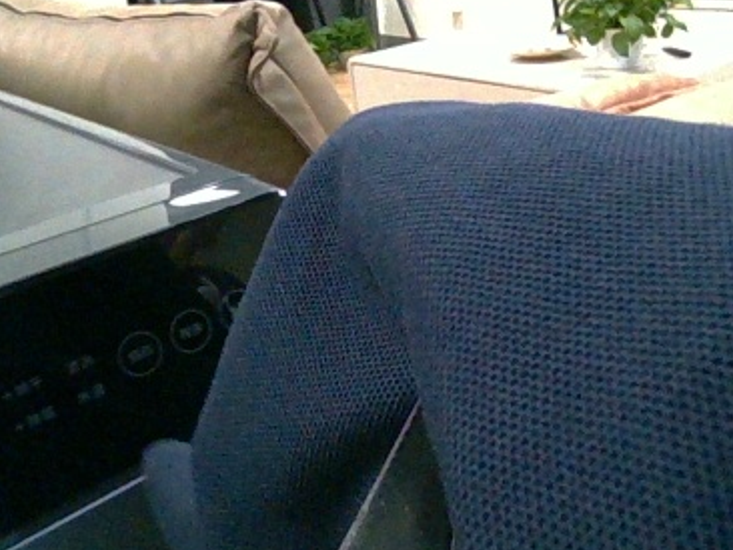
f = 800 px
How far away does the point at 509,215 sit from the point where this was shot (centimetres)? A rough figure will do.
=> 7cm
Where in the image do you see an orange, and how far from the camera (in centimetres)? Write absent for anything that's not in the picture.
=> absent
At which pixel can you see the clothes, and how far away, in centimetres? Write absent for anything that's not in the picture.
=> 655,347, 6cm
